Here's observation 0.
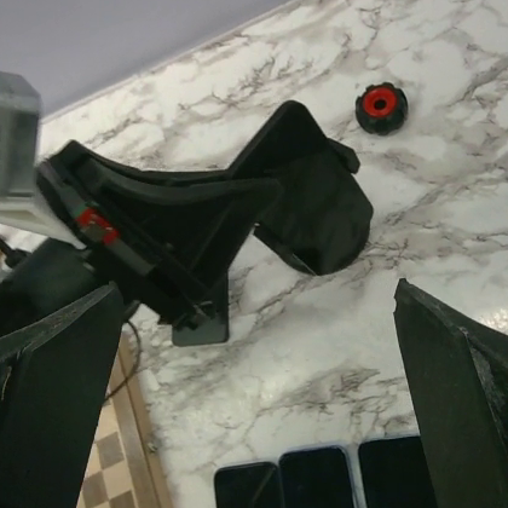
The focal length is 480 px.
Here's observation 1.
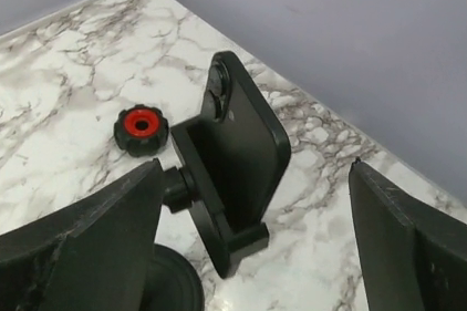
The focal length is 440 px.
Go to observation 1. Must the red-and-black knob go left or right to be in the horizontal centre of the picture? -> right
